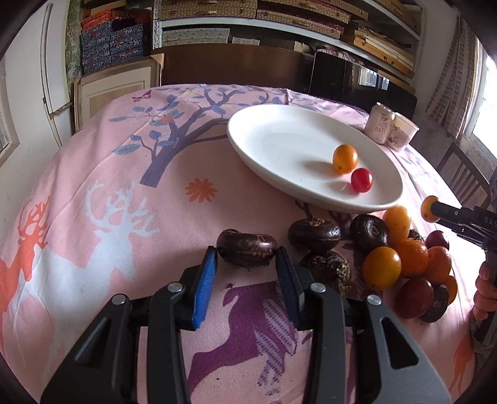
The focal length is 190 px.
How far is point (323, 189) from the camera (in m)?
0.203
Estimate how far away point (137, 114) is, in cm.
31.1
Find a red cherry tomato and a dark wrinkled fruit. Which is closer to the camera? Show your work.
Red cherry tomato: at (361, 178), depth ~ 19.2 cm
Dark wrinkled fruit: at (245, 250), depth ~ 11.3 cm
Depths: 11.3 < 19.2
Closer: dark wrinkled fruit
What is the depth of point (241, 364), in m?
0.090
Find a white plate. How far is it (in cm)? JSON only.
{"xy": [287, 145], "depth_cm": 26.1}
